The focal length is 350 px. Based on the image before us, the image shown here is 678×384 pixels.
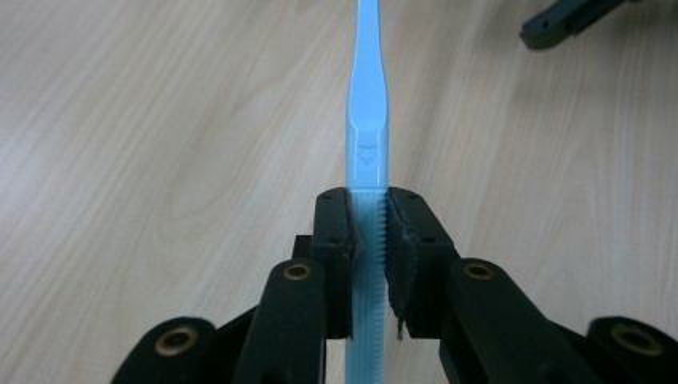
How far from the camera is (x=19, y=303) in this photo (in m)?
0.172

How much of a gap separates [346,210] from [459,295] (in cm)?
3.3

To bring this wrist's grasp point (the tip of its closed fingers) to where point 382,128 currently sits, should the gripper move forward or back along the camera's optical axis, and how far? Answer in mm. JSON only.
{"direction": "back", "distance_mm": 29}

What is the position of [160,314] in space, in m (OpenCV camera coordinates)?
(-0.086, 0.060, 0.168)

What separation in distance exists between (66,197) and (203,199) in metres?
0.078

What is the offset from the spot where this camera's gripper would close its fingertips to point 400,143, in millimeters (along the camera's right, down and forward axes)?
(25, -34, 84)

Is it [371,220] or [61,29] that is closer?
[371,220]

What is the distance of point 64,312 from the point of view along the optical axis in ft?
0.556

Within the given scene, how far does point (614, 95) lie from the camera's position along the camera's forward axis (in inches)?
8.04

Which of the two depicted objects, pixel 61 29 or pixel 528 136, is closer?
pixel 528 136

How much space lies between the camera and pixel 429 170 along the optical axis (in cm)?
19.0

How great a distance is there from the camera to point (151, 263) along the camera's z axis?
177mm

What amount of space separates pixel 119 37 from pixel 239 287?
188 mm

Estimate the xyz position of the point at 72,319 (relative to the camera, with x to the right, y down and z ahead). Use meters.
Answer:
(-0.130, 0.063, 0.168)

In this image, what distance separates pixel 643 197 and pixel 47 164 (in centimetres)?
33.2

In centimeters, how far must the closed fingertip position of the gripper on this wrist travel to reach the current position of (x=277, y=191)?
8.7

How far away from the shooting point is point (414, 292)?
0.071m

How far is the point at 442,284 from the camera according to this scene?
71mm

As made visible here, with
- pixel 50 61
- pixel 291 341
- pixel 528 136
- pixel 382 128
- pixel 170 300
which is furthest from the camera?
pixel 50 61

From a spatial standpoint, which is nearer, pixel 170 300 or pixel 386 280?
pixel 386 280

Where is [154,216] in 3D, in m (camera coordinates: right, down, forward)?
(-0.098, 0.014, 0.185)

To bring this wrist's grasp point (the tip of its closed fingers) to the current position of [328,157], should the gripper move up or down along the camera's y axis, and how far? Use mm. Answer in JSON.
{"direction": "up", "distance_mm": 25}

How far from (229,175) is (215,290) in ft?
0.202

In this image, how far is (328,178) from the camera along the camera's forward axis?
19.0 cm

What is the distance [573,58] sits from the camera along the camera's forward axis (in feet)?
0.701

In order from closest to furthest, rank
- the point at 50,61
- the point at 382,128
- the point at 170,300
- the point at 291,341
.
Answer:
the point at 291,341, the point at 382,128, the point at 170,300, the point at 50,61

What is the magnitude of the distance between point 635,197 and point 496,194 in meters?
0.074
